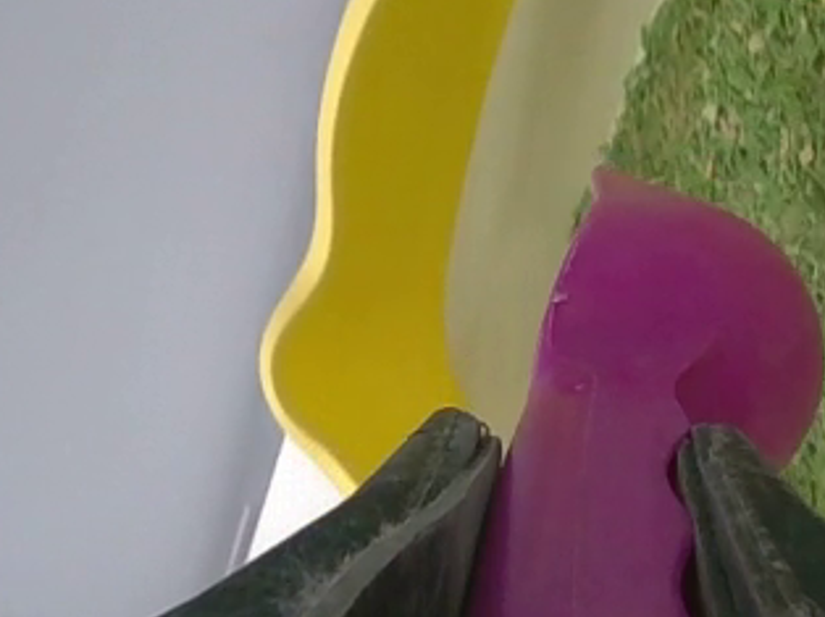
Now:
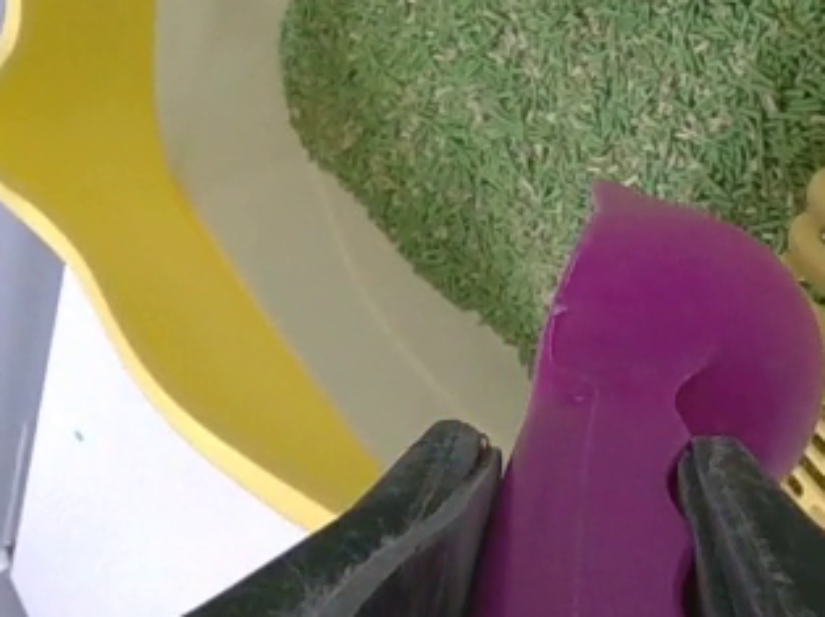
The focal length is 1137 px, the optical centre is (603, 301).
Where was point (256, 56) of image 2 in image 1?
[545, 247]
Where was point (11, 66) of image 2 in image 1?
[315, 297]
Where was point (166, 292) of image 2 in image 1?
hidden
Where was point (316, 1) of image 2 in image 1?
[619, 199]
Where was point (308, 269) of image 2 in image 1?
hidden
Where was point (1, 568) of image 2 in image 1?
out of view
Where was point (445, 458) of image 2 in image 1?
on the gripper
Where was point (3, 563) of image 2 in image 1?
out of view
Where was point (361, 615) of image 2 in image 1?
on the gripper
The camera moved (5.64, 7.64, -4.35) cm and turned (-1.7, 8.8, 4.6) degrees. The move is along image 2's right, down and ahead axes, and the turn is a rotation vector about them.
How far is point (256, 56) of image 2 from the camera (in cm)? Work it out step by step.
Match in image 1: (545, 247)
Lens distortion: small
Corrected for the turn = (545, 247) rotated by (1.7, -8.8, -4.6) degrees = (361, 224)
Parallax in y = 224 - 56 = 168 px
Pixels from centre = 224 - 301 = -77 px
Depth = (focal length · move down - pixels from centre · move ahead) / parallax = (1137 · 7.64 - (-77) · (-4.35)) / 168 = (8686.68 - 334.95) / 168 = 8351.73 / 168 = 49.7 cm
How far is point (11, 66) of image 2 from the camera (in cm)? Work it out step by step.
Match in image 1: (315, 297)
Lens distortion: small
Corrected for the turn = (315, 297) rotated by (1.7, -8.8, -4.6) degrees = (119, 294)
Parallax in y = 294 - 66 = 228 px
Pixels from centre = 294 - 301 = -7 px
Depth = (focal length · move down - pixels from centre · move ahead) / parallax = (1137 · 7.64 - (-7) · (-4.35)) / 228 = (8686.68 - 30.45) / 228 = 8656.23 / 228 = 38.0 cm
